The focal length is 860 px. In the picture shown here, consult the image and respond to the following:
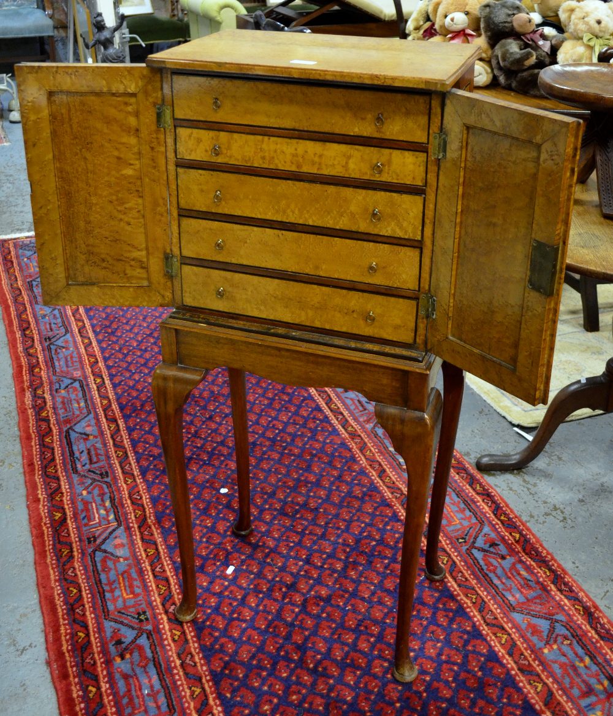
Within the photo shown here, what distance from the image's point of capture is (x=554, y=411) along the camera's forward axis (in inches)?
110

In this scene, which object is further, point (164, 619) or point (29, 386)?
point (29, 386)

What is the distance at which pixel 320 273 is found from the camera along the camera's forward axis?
5.80ft

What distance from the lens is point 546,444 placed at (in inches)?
114

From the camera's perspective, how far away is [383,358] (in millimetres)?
1779

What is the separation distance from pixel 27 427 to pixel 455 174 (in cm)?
204

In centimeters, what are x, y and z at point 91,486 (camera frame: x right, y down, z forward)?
(-69, 41, 275)

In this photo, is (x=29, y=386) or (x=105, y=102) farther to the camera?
(x=29, y=386)

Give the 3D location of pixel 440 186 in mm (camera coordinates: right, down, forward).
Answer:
(250, -320, 1602)

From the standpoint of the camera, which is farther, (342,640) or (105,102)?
(342,640)

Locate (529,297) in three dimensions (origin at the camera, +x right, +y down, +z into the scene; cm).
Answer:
(40, -11, 152)

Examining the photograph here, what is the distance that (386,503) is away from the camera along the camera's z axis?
105 inches

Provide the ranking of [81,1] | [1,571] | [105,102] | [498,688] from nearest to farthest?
[105,102] → [498,688] → [1,571] → [81,1]

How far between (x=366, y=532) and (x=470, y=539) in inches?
12.0

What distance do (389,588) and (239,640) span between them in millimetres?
437

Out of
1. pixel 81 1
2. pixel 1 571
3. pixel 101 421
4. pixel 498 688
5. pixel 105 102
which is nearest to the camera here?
pixel 105 102

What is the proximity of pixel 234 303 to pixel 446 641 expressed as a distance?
102 cm

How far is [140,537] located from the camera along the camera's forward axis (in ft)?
8.26

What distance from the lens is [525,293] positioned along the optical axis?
153cm

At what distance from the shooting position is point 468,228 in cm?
160

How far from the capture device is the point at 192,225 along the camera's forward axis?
1.83 metres

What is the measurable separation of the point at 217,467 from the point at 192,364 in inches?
36.1

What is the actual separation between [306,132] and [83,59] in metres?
6.73
